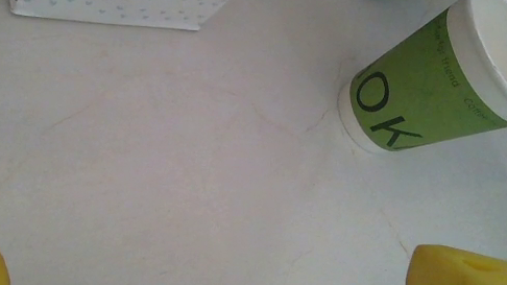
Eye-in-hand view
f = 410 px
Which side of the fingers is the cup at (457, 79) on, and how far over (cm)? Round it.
Right: 14 centimetres
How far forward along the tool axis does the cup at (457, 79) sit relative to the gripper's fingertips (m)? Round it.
Approximately 0.14 metres
